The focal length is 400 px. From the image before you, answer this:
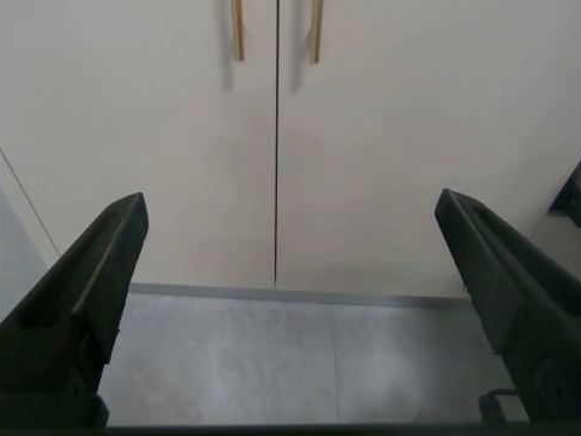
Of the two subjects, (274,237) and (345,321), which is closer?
(274,237)

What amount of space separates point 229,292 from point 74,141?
0.422m

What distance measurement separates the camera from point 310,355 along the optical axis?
0.743m

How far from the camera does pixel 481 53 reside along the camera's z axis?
43.5 centimetres

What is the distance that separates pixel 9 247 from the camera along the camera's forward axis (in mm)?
586

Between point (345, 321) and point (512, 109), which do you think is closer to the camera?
point (512, 109)

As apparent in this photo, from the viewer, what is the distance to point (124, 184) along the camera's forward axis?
0.555 meters

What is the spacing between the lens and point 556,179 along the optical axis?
1.814ft

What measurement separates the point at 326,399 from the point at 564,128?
55.0 centimetres

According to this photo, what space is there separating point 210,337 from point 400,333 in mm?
377

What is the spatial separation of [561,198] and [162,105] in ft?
1.892

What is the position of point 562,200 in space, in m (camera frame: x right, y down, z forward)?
(0.396, -0.025, 0.588)

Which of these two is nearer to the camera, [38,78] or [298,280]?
[38,78]

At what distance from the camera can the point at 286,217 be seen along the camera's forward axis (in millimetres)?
600

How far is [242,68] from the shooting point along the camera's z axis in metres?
0.443

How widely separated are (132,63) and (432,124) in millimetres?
367

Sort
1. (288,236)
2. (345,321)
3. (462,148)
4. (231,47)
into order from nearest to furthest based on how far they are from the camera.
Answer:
(231,47) → (462,148) → (288,236) → (345,321)

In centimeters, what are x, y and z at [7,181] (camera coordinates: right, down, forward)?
(-42.7, -5.6, 55.3)

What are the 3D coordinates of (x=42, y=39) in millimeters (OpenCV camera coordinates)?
(-279, -201, 416)

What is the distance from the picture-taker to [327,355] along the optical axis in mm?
745

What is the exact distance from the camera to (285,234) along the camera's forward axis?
2.048 ft

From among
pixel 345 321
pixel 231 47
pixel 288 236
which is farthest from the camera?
pixel 345 321

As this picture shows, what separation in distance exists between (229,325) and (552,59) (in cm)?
65.4
